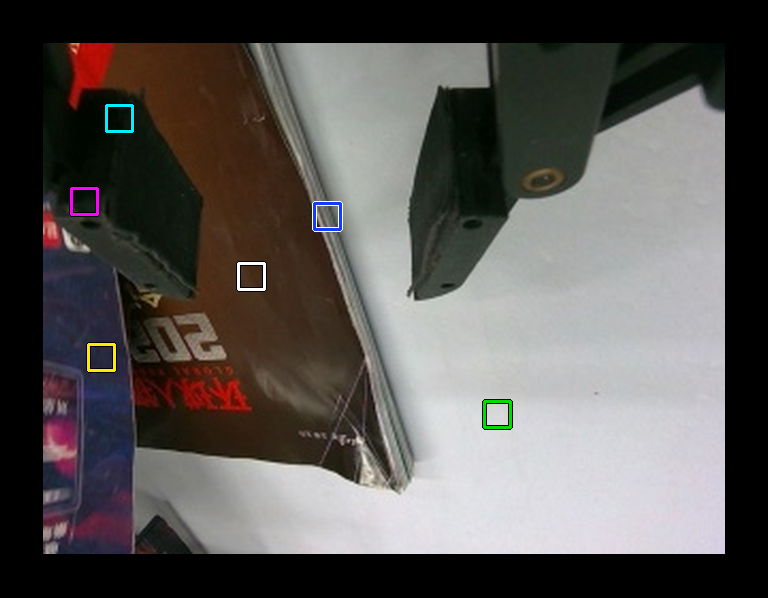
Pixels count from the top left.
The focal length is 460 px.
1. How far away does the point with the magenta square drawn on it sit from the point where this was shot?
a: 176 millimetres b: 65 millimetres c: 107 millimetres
b
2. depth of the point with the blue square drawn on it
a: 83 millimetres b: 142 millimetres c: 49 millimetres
b
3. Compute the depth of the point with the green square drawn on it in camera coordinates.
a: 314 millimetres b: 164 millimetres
b
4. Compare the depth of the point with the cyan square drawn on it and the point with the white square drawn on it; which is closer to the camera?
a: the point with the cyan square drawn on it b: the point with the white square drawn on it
a
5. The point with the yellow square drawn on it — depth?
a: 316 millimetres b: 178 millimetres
b
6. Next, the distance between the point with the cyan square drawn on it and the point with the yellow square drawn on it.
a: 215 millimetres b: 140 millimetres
b
